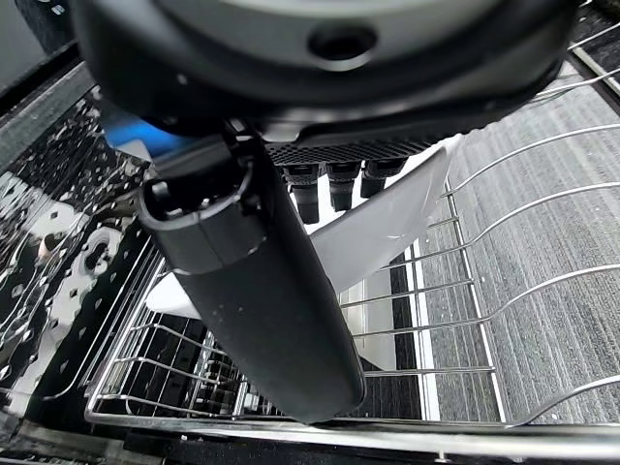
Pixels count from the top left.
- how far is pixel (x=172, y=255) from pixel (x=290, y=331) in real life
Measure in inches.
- 1.5 inches
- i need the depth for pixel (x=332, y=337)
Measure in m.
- Around 0.091 metres.
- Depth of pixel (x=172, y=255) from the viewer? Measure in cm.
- It's 6.2 centimetres away.
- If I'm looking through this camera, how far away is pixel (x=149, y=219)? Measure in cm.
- Depth: 6.0 centimetres.
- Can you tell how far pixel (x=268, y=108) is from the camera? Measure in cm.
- About 5.2 centimetres.
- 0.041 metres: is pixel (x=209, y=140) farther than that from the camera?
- Yes
